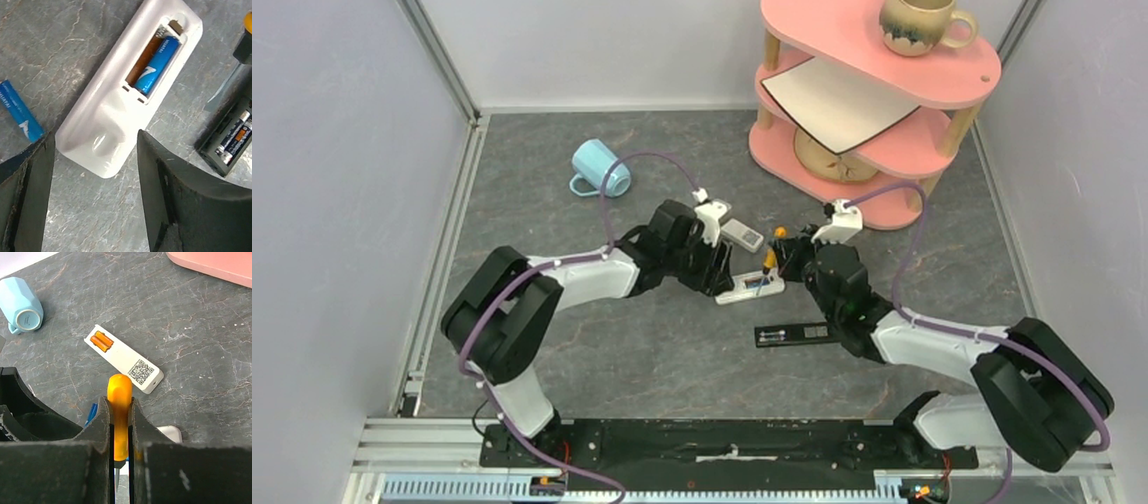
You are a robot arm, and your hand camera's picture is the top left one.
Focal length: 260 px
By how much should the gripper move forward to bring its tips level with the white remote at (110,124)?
1.8 cm forward.

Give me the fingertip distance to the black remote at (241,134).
It's 13.8 cm.

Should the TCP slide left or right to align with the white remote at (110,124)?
Right, that's it.

